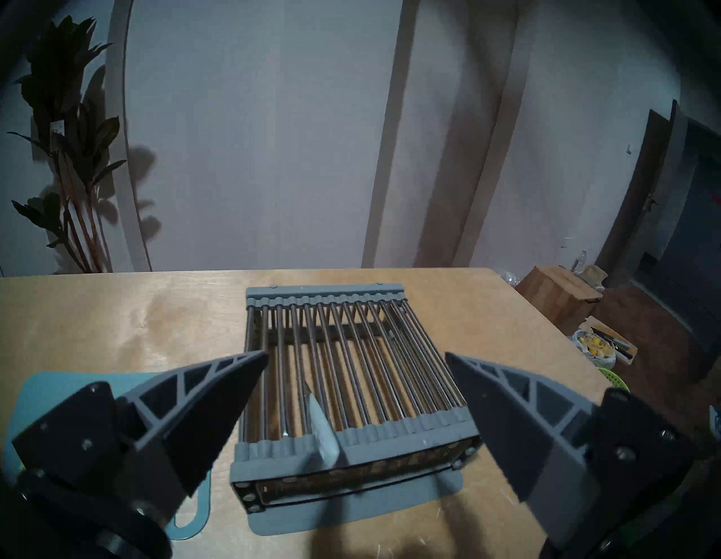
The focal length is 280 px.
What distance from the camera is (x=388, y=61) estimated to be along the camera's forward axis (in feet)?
3.80

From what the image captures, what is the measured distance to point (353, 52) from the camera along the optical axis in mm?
1106

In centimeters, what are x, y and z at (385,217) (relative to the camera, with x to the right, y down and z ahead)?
(19.3, -41.1, 179.2)

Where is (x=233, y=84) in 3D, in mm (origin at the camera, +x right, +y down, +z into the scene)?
(-597, -949, 1190)

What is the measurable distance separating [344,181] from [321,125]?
0.29m

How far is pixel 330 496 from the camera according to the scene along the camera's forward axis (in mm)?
230

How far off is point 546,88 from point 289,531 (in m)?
2.13

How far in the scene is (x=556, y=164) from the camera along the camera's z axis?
5.407ft

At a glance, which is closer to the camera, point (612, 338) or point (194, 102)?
point (194, 102)

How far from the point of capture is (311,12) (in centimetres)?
97.4

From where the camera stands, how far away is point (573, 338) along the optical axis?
4.363 feet

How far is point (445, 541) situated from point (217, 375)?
0.892ft

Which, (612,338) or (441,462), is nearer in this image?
(441,462)

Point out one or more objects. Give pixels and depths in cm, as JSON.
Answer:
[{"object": "rack", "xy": [351, 370], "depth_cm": 26.3}]

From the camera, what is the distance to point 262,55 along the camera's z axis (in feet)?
3.78

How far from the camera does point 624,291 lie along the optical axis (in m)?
2.67

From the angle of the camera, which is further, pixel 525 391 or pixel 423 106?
pixel 423 106

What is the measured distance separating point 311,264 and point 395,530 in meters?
1.50
